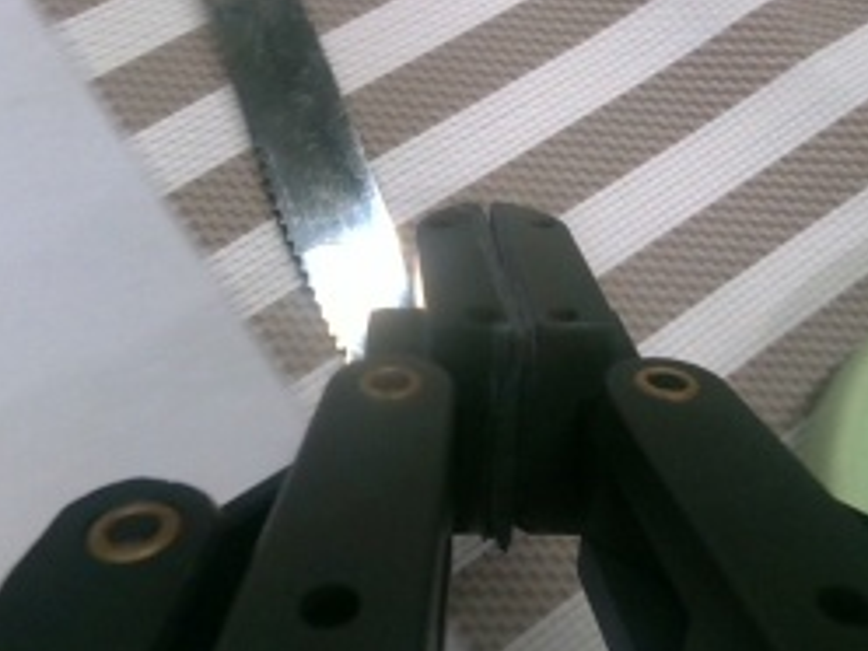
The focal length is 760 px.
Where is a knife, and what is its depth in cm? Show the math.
Location: (295, 117)
Edges: (253, 143), (344, 107)
Apparent span = sqrt((344 - 253)^2 + (143 - 107)^2) = 98 px
Real span ≈ 1.5 cm
Depth = focal length * real span / apparent span = 760 * 1.5 / 98 = 11.6 cm
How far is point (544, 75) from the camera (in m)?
0.120
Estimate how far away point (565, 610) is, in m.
0.100
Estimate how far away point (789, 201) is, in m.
0.118
